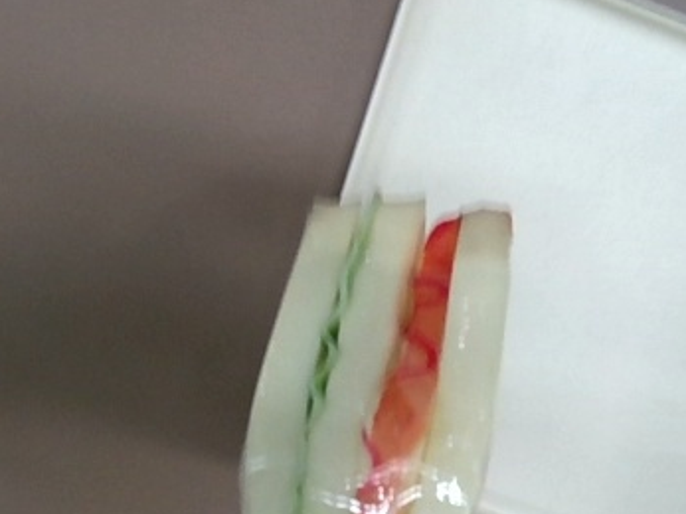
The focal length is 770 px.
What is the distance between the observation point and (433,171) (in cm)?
36.7

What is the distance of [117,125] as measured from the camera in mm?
396

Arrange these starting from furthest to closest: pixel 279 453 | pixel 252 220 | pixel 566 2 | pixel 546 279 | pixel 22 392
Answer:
1. pixel 22 392
2. pixel 252 220
3. pixel 546 279
4. pixel 566 2
5. pixel 279 453

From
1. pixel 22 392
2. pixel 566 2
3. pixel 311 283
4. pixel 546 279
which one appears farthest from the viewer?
pixel 22 392

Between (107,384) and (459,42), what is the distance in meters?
0.254

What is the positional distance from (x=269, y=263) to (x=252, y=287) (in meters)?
0.016

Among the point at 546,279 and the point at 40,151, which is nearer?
the point at 546,279

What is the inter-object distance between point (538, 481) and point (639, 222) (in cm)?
14.5

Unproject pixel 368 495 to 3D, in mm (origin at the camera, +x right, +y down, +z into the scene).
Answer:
(4, 41, 129)

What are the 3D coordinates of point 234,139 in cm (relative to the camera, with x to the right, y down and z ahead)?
(-5.0, -5.5, 38.6)

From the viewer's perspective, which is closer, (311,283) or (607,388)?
(311,283)

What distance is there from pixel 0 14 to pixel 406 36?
0.625 ft

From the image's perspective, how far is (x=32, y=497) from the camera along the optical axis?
45.0 centimetres

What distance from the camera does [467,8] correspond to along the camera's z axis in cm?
35.1

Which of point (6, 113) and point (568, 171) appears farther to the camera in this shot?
point (6, 113)

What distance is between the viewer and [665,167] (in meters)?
0.347

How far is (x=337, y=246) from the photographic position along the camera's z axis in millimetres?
168

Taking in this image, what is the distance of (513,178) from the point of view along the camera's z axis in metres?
0.361

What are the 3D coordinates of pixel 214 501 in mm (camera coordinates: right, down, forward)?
(-71, 137, 429)

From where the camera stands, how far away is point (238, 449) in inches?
16.53

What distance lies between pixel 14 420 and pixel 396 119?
267 millimetres

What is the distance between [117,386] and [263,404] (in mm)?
302

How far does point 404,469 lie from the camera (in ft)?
0.432
